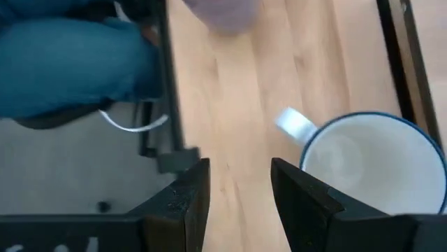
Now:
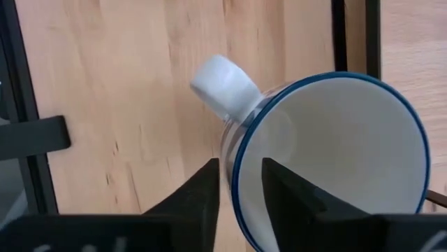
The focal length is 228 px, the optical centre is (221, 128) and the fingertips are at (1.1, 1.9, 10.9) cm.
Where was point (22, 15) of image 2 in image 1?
[180, 89]
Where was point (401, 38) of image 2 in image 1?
out of view
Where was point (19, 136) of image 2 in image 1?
[175, 159]
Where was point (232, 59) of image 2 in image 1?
[305, 103]
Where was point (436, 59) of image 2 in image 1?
out of view
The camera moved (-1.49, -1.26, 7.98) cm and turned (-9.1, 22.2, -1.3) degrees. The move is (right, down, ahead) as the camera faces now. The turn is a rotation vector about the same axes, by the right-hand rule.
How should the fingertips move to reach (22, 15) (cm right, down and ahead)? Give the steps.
Same point in image 1: (180, 89)
Lens distortion: small
Corrected for the turn = (180, 89) rotated by (9.1, -22.2, 1.3) degrees = (73, 37)
Parallax in x = 73 - 22 = 51 px
Pixels from centre = 73 - 221 = -148 px
Depth = (focal length * move right - pixels from centre * move ahead) / parallax = (228 * (-1.49) - (-148) * 7.98) / 51 = (-339.72 - (-1181.04)) / 51 = 841.32 / 51 = 16.5 cm
Right of the camera ≈ -14.6 cm
Down from the camera ≈ -8.3 cm
From the fingertips = (right, down, depth) - fingertips = (-14.6, -8.3, 16.5) - (1.1, 1.9, 10.9) = (-15.7, -10.2, 5.6) cm
Between the fingers? no
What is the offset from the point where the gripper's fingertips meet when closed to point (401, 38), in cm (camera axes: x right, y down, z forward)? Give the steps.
Same point in image 1: out of view, so can't triangulate
Estimated depth ≈ 14.7 cm
Right of the camera ≈ 11.8 cm
Down from the camera ≈ -5.8 cm
From the fingertips = (right, down, depth) - fingertips = (11.8, -5.8, 14.7) - (1.1, 1.9, 10.9) = (10.7, -7.7, 3.8) cm
Between the fingers? no
